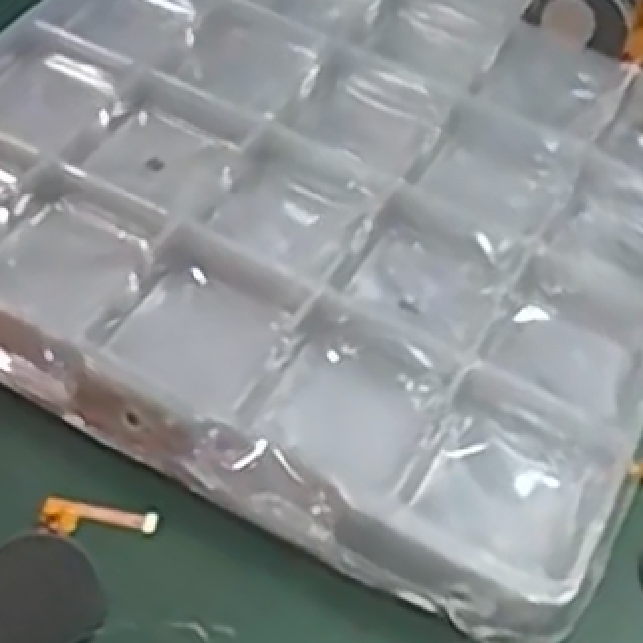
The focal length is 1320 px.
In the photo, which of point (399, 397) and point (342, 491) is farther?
point (399, 397)

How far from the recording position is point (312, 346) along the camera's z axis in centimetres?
48.0

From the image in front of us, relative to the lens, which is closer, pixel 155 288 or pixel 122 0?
pixel 155 288

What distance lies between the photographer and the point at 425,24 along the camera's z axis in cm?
66.5

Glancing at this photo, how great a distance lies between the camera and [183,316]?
1.604 feet

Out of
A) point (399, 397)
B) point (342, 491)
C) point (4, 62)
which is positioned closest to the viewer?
point (342, 491)

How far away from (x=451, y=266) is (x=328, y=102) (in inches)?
4.13

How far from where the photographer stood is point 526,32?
0.623m

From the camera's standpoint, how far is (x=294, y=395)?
18.09 inches

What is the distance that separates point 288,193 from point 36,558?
0.194 metres

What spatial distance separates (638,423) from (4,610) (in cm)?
22.0

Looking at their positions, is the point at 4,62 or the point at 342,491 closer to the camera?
the point at 342,491

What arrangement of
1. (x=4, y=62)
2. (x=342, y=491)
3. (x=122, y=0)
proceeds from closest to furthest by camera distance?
1. (x=342, y=491)
2. (x=4, y=62)
3. (x=122, y=0)

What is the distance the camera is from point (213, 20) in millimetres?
592

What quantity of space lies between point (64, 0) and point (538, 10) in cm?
22.2

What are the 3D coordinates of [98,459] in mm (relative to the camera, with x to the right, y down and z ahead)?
(-75, 47, 449)

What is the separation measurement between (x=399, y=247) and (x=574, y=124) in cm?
14.1

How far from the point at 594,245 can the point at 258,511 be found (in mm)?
198

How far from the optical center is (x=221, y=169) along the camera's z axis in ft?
1.716

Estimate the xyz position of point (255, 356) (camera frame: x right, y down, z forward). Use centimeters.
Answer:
(-2.3, 1.2, 46.9)

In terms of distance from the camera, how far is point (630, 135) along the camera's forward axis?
0.613m

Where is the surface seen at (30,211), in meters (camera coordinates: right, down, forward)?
(-0.113, -0.042, 0.505)

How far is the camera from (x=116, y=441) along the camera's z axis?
44.7 cm
